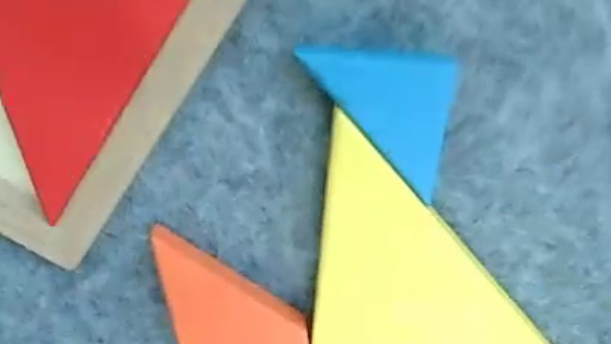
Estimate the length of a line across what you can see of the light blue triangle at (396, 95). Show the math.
True size ≈ 2.2 cm
Edges: (360, 128), (441, 56)
Size in pixels = sqrt((441 - 360)^2 + (128 - 56)^2) = 108 px
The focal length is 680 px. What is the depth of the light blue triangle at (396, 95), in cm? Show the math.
Distance = focal length * true size / size in pixels = 680 * 2.2 / 108 = 13.9 cm
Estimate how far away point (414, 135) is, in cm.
15.0
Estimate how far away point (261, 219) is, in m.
0.17
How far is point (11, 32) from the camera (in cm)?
14.4
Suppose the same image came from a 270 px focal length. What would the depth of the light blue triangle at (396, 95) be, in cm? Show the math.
Distance = focal length * true size / size in pixels = 270 * 2.2 / 108 = 5.5 cm
